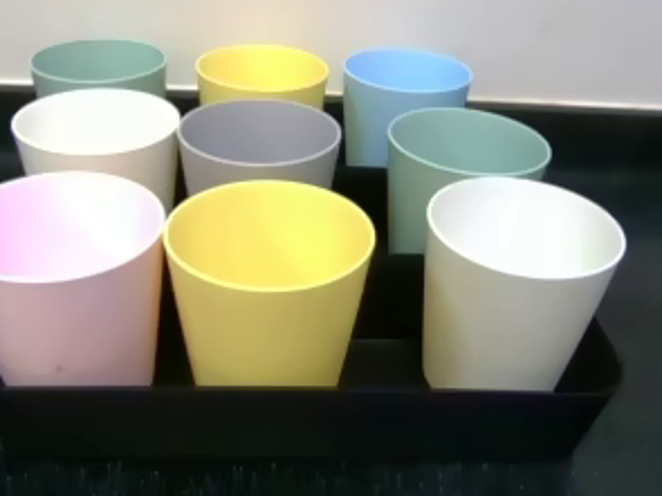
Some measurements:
**In image pixel coordinates, with x growing rightward, does the yellow cup @ <268, 239> have a smaller x value than the pink cup @ <52, 239>?**
no

**If the frame stays fixed, which way must the picture move to put the pink cup @ <52, 239> in the centre, right or left?**
right

